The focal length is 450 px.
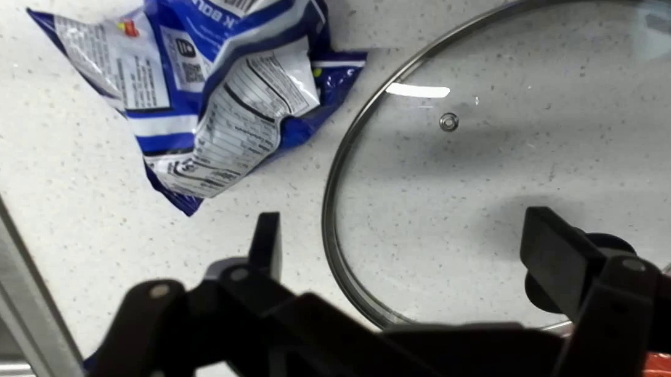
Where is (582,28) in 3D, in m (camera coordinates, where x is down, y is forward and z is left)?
(-0.084, 0.241, -0.130)

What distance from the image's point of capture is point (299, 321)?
91 millimetres

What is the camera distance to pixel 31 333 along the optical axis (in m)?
0.35

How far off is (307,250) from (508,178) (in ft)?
0.46

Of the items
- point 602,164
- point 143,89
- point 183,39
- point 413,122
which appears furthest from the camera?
point 602,164

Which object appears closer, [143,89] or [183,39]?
[143,89]

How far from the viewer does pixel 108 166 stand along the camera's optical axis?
273 mm

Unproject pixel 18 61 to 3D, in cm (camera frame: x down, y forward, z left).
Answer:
(-6.9, 23.5, 17.2)

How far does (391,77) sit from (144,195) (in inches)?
6.78

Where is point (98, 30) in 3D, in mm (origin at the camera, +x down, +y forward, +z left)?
(-66, 182, 99)

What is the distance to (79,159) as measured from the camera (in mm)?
270

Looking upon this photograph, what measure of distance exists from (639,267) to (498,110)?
0.17 metres

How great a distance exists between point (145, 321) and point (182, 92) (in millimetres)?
132

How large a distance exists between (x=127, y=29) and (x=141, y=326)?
5.80 inches

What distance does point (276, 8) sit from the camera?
0.579 feet

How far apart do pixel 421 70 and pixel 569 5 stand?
7.9 cm

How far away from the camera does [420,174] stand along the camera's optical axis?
0.29 m

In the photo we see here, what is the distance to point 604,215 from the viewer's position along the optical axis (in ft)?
1.02

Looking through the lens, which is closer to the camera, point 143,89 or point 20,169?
point 143,89

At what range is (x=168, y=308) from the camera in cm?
9.8

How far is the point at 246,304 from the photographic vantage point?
101 millimetres

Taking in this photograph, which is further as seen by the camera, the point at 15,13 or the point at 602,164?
the point at 602,164

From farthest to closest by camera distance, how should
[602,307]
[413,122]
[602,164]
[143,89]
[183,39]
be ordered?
[602,164] → [413,122] → [183,39] → [143,89] → [602,307]
